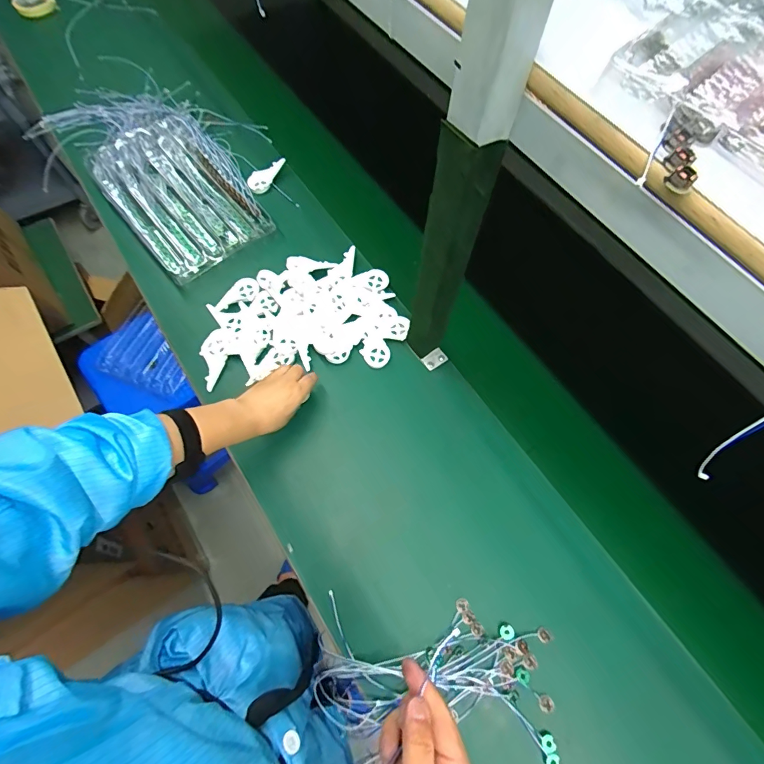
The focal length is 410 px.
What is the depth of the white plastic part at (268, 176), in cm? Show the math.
Edges: (282, 157), (259, 195)
Real span ≈ 9.4 cm
Span in the image = √((282 − 259)² + (195 − 157)²) = 44 px
Depth = focal length × real span / span in the image = 410 × 9.4 / 44 = 87.6 cm
